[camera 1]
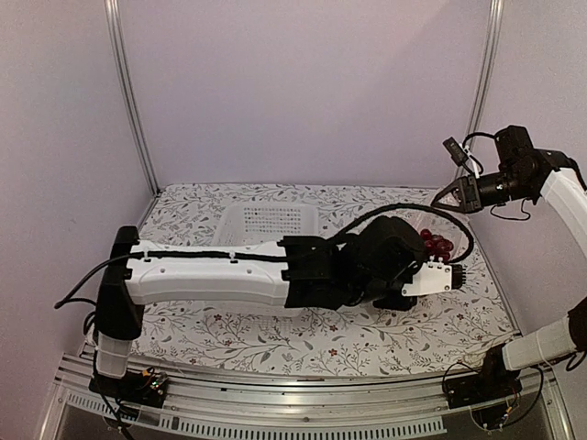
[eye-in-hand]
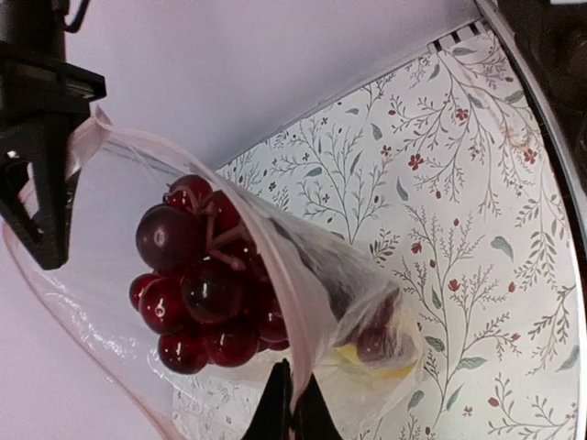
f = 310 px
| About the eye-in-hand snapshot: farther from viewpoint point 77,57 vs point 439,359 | Point 77,57. |
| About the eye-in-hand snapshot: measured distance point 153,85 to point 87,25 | 6.6 inches. |
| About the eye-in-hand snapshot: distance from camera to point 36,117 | 3.7 inches. |
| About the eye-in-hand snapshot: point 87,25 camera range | 13.9 inches. |
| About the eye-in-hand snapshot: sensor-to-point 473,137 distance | 11.1 inches. |
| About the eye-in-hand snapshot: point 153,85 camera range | 19.4 inches. |
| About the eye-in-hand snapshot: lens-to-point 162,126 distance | 23.9 inches. |
